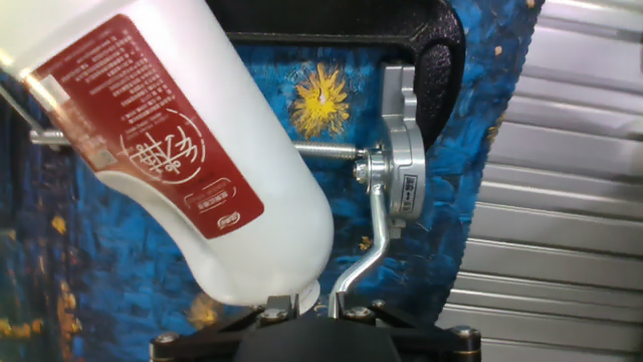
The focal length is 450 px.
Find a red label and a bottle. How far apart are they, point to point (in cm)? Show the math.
Red label: at (108, 94), depth: about 23.9 cm
Bottle: at (128, 65), depth: about 23.3 cm
Offset across the image: about 1.9 cm
Depth offset = 23.9 - 23.3 = 0.6 cm
Straight-line distance = sqrt(offset across the image^2 + depth offset^2) = sqrt(1.9^2 + 0.6^2) = 2.0 cm
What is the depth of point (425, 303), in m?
0.440
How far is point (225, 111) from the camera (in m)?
0.256
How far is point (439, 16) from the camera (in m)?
0.327
